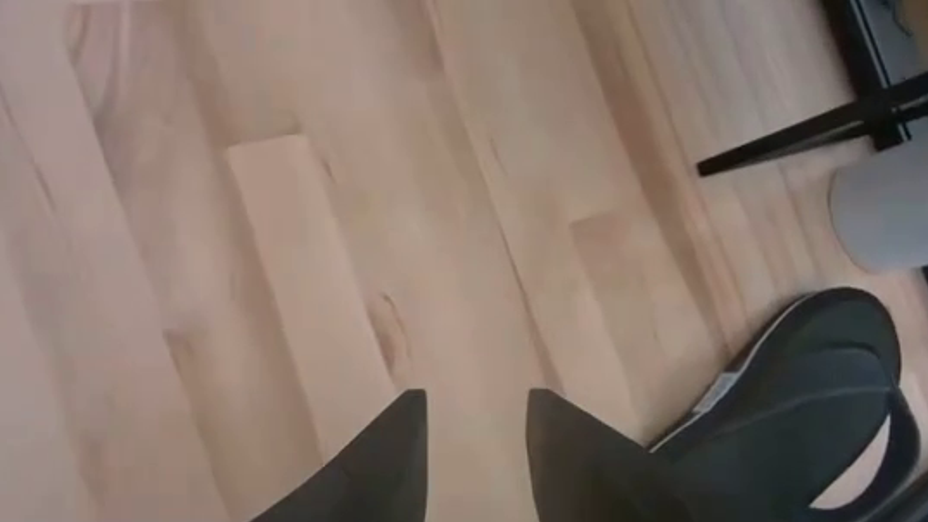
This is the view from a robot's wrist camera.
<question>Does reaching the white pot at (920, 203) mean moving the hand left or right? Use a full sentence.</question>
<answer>Relative to my fingers, the white pot is on my right.</answer>
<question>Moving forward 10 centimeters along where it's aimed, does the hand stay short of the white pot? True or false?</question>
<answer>True.</answer>
